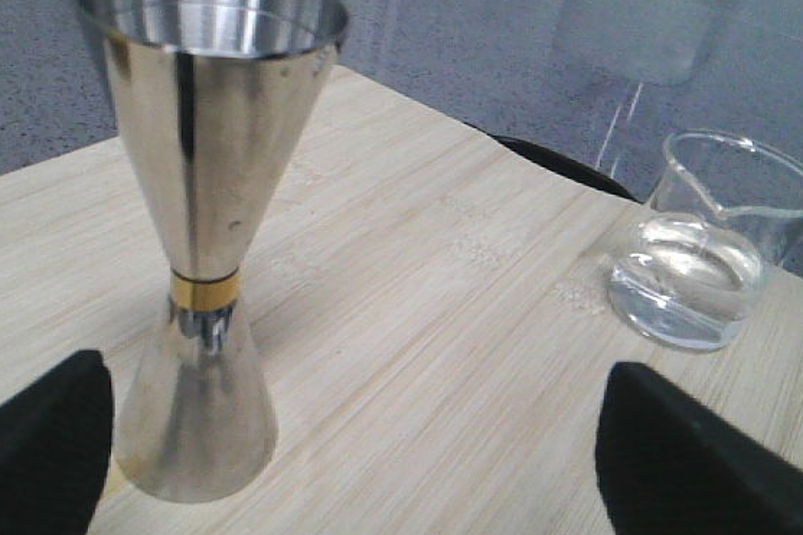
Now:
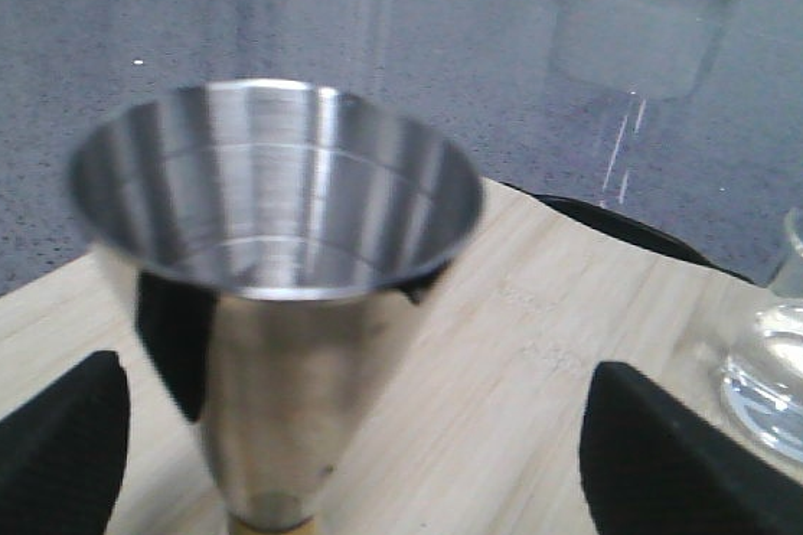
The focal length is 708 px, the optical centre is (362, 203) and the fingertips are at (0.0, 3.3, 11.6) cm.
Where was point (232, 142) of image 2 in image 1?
[190, 1]
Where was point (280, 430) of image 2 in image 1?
[200, 176]
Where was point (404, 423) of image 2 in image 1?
[337, 286]
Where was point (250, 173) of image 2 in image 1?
[200, 25]
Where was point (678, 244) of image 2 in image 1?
[603, 179]
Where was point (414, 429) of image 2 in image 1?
[345, 290]
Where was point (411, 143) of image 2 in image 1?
out of view
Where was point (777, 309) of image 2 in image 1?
[657, 221]
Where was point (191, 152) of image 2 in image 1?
[161, 4]
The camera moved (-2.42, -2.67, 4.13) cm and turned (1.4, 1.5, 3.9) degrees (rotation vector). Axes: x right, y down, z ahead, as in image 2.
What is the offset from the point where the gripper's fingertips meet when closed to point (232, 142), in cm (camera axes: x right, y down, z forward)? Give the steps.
In image 1: (190, 1)
Lens distortion: small
Without the rotation = (190, 1) rotated by (-1.4, -1.5, -3.9) degrees = (159, 31)
Parallax in y = 31 − 142 = -111 px
Pixels from centre = 31 − 203 = -172 px
Depth = (focal length × move down − pixels from centre × move ahead) ÷ parallax = (708 × (-2.67) − (-172) × 4.13) ÷ (-111) = (-1890.36 − (-710.36)) ÷ (-111) = -1180 ÷ (-111) = 10.6 cm
Right of the camera = (x − centre x) × depth ÷ focal length = (232 − 362) × 10.6 ÷ 708 = -1.9 cm
Down from the camera = (y − centre y) × depth ÷ focal length = (142 − 203) × 10.6 ÷ 708 = -0.9 cm
Offset = (right, down, depth) − fingertips = (-1.9, -0.9, 10.6) − (0.0, 3.3, 11.6) = (-1.9, -4.2, -1.0) cm
Would the fingertips close on that exact spot? no
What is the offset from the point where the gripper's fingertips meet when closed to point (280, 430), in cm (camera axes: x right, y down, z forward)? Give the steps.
In image 1: (200, 176)
Lens distortion: small
Without the rotation = (200, 176) rotated by (-1.4, -1.5, -3.9) degrees = (180, 205)
Parallax in y = 205 − 430 = -225 px
Pixels from centre = 205 − 203 = 2 px
Depth = (focal length × move down − pixels from centre × move ahead) ÷ parallax = (708 × (-2.67) − 2 × 4.13) ÷ (-225) = (-1890.36 − 8.26) ÷ (-225) = -1898.62 ÷ (-225) = 8.4 cm
Right of the camera = (x − centre x) × depth ÷ focal length = (280 − 362) × 8.4 ÷ 708 = -1.0 cm
Down from the camera = (y − centre y) × depth ÷ focal length = (430 − 203) × 8.4 ÷ 708 = 2.7 cm
Offset = (right, down, depth) − fingertips = (-1.0, 2.7, 8.4) − (0.0, 3.3, 11.6) = (-1.0, -0.6, -3.2) cm
Would the fingertips close on that exact spot? maybe
